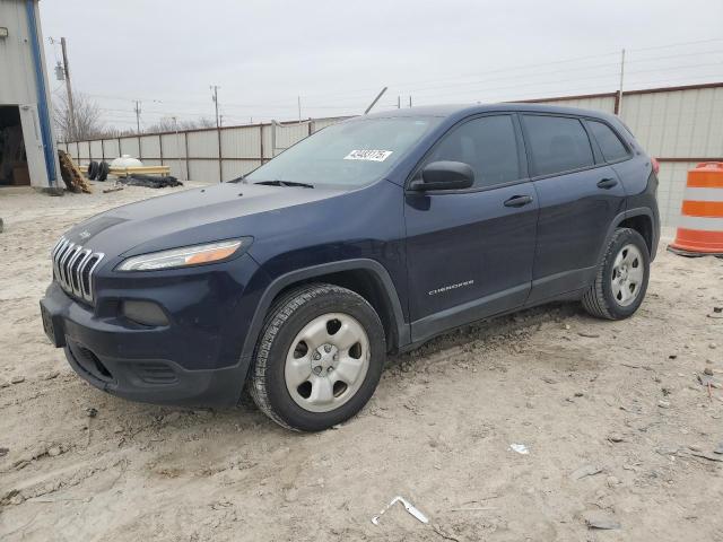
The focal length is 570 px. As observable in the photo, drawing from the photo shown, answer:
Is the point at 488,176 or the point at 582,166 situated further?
the point at 582,166

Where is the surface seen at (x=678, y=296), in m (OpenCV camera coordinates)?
(3.04, 0.24, 5.45)

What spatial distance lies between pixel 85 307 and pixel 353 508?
1.56 metres

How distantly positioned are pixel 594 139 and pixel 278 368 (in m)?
3.21

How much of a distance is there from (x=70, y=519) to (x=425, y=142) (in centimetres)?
257

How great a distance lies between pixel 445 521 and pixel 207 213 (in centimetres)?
180

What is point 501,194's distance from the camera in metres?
3.58

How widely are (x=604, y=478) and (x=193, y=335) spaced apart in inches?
77.0

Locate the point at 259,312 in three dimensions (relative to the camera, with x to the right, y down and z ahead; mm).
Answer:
(-474, 191, 2633)

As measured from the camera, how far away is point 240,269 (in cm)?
257

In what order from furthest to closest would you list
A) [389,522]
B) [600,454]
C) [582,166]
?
[582,166]
[600,454]
[389,522]

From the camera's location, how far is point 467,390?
346 cm

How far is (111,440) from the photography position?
115 inches

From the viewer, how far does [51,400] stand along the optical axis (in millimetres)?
3350

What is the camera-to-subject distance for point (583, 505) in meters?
2.38

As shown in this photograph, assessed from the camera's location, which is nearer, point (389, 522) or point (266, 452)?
point (389, 522)

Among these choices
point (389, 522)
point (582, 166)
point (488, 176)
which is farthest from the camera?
point (582, 166)

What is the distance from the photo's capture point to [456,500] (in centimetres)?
242

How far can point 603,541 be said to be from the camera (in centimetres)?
217

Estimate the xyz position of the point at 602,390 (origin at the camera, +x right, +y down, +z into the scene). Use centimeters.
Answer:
(146, 72, 345)

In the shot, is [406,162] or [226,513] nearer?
[226,513]

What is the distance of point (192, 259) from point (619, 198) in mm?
3359

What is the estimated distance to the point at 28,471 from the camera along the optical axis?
2.68 m
